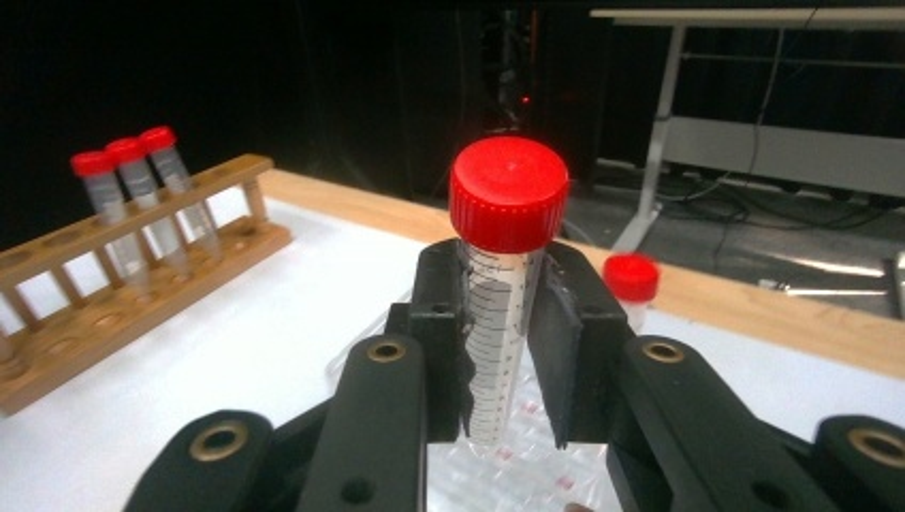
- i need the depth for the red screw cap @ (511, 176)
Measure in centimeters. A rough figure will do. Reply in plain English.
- The estimated depth of the red screw cap @ (511, 176) from the camera is 7 centimeters.
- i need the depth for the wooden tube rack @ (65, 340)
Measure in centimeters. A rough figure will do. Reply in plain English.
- The estimated depth of the wooden tube rack @ (65, 340) from the camera is 33 centimeters.
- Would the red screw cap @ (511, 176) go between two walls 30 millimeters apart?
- Yes
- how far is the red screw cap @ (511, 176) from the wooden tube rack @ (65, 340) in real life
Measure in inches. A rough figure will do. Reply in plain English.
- The straight-line distance between the wooden tube rack @ (65, 340) and the red screw cap @ (511, 176) is 15 inches.
